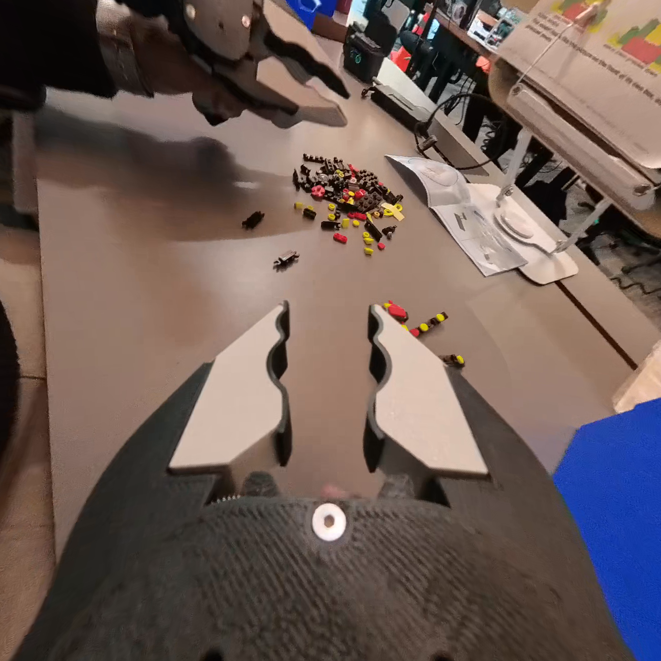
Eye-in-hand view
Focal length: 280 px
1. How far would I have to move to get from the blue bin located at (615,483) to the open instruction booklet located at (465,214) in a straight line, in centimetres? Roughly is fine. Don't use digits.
Thirty-seven centimetres.
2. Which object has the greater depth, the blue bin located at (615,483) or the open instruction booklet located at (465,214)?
The open instruction booklet.
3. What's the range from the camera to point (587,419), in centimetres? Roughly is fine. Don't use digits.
Twenty-nine centimetres.
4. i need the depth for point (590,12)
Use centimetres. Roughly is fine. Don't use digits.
Thirty-one centimetres.
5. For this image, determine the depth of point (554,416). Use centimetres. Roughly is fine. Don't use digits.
Twenty-eight centimetres.
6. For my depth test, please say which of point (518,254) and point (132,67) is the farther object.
Point (518,254).
